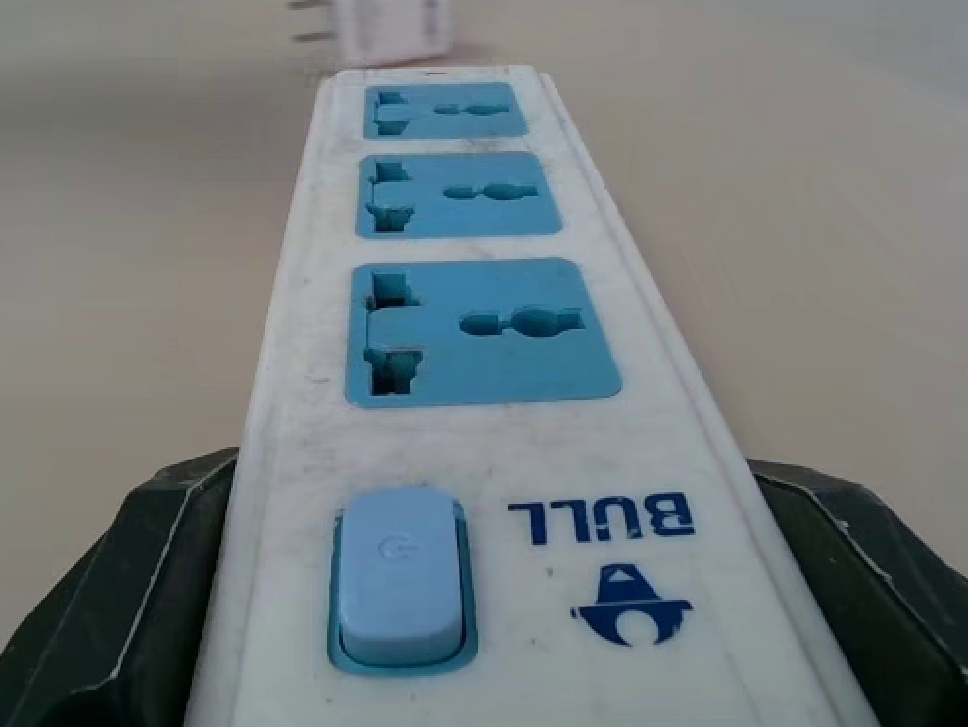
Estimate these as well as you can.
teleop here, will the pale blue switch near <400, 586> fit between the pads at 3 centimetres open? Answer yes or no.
Yes
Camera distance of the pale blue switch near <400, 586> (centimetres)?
7 centimetres
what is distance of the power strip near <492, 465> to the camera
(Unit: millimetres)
81 millimetres
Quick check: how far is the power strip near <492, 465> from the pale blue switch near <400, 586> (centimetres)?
2 centimetres
